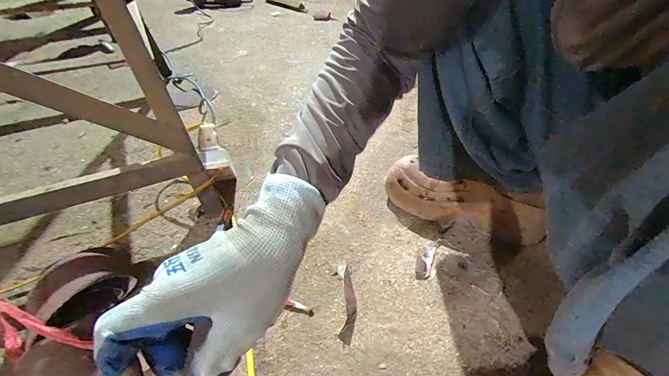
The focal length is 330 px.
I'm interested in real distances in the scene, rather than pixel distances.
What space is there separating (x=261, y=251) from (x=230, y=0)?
183.6 cm

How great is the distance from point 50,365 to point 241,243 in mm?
292

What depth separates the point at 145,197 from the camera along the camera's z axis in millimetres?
569

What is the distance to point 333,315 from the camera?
0.421m

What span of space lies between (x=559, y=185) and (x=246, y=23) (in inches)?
57.31

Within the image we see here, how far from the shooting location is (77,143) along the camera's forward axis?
0.685 metres

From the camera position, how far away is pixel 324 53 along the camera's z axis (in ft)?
3.887

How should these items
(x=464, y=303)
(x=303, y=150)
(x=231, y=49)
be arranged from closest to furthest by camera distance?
(x=303, y=150) → (x=464, y=303) → (x=231, y=49)

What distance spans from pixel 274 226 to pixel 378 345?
0.259m

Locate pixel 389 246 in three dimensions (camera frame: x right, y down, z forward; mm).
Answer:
(86, 91, 509)

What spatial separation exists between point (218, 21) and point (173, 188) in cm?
109.7

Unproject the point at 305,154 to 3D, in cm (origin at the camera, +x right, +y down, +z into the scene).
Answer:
(-2.2, -2.5, 24.4)

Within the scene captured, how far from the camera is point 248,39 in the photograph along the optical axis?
1.246 metres

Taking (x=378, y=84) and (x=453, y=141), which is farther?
(x=453, y=141)

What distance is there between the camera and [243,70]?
1.025m

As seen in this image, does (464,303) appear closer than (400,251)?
Yes

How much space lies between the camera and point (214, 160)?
518 mm

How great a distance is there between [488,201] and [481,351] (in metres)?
0.218

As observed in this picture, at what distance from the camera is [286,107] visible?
861 mm

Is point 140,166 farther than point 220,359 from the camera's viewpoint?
Yes

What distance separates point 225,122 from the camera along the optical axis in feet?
2.533

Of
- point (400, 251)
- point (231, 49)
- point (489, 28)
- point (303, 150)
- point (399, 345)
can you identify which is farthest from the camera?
point (231, 49)

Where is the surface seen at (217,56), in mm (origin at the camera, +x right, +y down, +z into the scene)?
(-396, -445, 1105)
